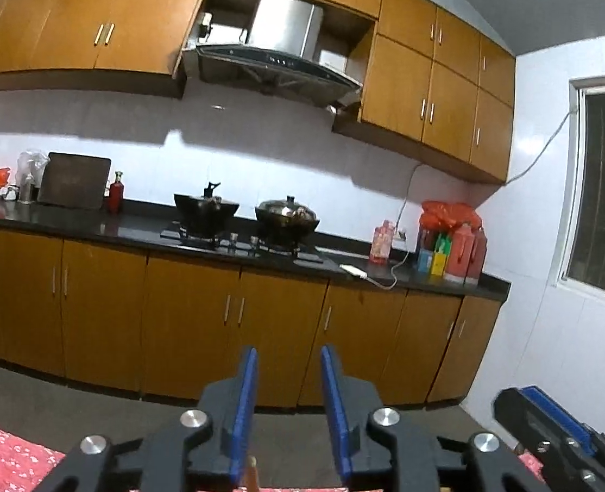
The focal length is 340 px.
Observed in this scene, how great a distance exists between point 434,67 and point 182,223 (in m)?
1.62

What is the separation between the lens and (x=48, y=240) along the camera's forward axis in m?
1.06

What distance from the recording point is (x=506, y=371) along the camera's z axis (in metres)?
1.59

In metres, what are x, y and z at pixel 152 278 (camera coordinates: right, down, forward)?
(-0.586, 0.118, 1.208)

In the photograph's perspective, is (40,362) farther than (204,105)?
No

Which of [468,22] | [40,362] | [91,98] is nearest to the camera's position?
[40,362]

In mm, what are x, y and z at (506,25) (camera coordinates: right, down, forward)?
(1340, -1473, 1514)

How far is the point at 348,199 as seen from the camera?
197.8cm

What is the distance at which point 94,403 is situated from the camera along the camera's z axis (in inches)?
45.41

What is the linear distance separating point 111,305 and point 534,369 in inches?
83.08

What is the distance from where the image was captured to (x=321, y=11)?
145.1 centimetres

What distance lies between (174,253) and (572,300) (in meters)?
1.91

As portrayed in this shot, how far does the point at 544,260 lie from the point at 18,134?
3.14 metres

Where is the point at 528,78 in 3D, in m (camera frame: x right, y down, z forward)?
(1.531, -1.166, 1.665)

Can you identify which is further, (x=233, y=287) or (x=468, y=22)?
(x=468, y=22)

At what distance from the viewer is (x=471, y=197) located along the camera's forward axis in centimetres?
217.4

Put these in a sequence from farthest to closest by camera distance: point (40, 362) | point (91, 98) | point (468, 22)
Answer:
point (468, 22), point (91, 98), point (40, 362)

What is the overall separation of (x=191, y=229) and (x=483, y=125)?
1.77m

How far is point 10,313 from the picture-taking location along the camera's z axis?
1.04 metres

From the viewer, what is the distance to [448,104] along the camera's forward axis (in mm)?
1655

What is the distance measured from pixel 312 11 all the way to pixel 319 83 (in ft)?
1.51

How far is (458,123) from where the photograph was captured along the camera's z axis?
5.552ft

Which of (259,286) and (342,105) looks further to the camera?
(342,105)
